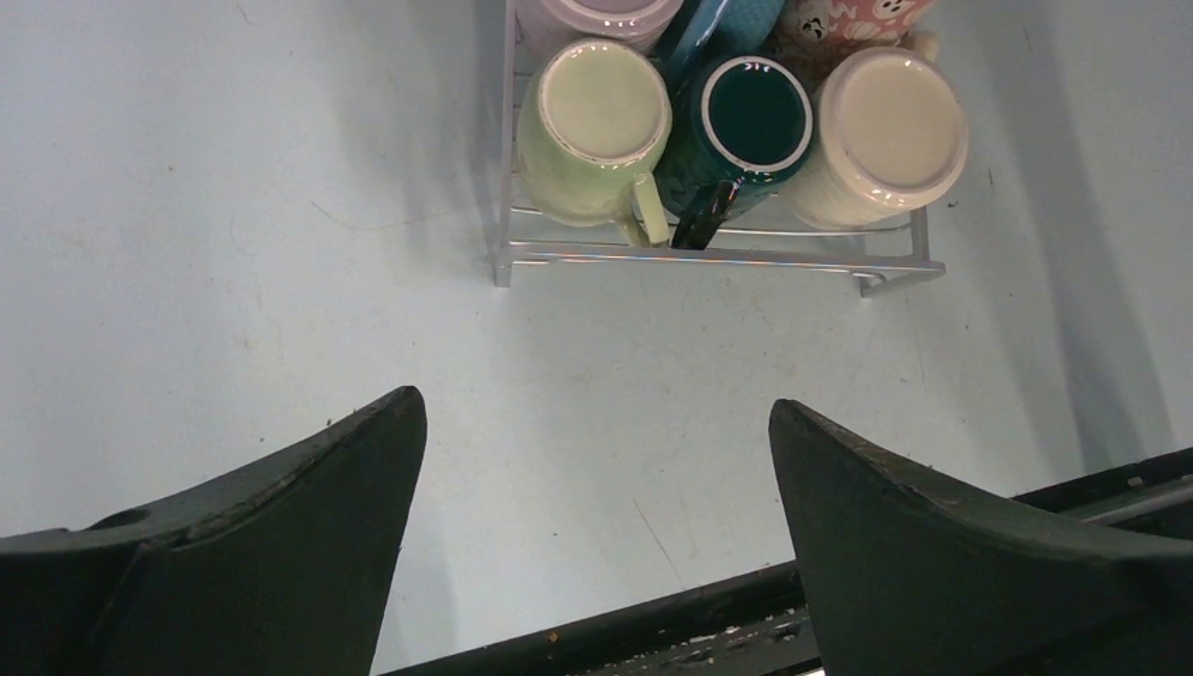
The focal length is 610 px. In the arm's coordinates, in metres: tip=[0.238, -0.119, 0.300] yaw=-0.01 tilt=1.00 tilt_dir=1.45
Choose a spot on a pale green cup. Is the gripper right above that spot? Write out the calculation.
Pale green cup: pixel (594, 119)
Spot straight below the gripper: (527, 410)
Offset right in the picture ≈ 0.026 m
Offset up in the picture ≈ 0.156 m
Picture right, in the arm's axes = (cos(yaw), sin(yaw)) = (cos(-0.01), sin(-0.01)) = (1.000, -0.010)
Picture up, in the arm's axes = (-sin(yaw), cos(yaw)) = (0.010, 1.000)
Move = offset right × picture right + offset up × picture up = 0.026 × (1.000, -0.010) + 0.156 × (0.010, 1.000) = (0.028, 0.156) m
Goal = tip + move = (0.238, -0.119) + (0.028, 0.156) = (0.266, 0.037) m
Distance to move = √(0.028² + 0.156²) = 0.158 m
Lined up (within 0.02 m)? 0.158 ≥ 0.02, so no
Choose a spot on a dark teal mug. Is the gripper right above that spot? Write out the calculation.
Dark teal mug: pixel (739, 141)
Spot straight below the gripper: (527, 410)
Offset right in the picture ≈ 0.111 m
Offset up in the picture ≈ 0.152 m
Picture right, in the arm's axes = (cos(yaw), sin(yaw)) = (cos(-0.01), sin(-0.01)) = (1.000, -0.010)
Picture up, in the arm's axes = (-sin(yaw), cos(yaw)) = (0.010, 1.000)
Move = offset right × picture right + offset up × picture up = 0.111 × (1.000, -0.010) + 0.152 × (0.010, 1.000) = (0.113, 0.151) m
Goal = tip + move = (0.238, -0.119) + (0.113, 0.151) = (0.351, 0.032) m
Distance to move = √(0.113² + 0.151²) = 0.189 m
Lined up (within 0.02 m)? 0.189 ≥ 0.02, so no
